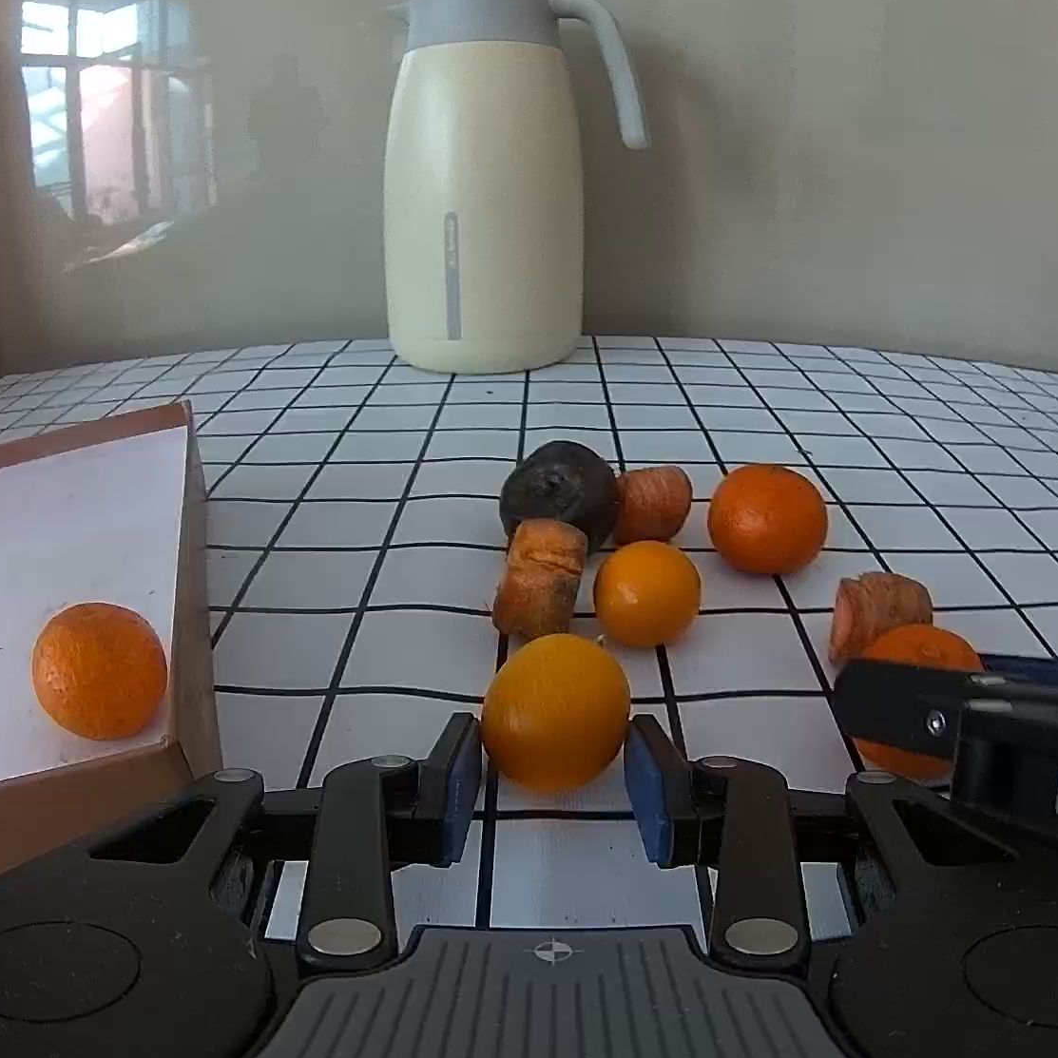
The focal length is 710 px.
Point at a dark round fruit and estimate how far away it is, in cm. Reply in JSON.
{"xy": [567, 481], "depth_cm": 24.4}
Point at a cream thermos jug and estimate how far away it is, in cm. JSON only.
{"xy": [483, 142], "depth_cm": 36.7}
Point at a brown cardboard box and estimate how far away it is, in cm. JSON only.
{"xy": [81, 502], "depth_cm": 25.9}
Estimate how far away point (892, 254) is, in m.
0.52
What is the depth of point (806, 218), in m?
0.51
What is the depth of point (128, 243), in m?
0.51
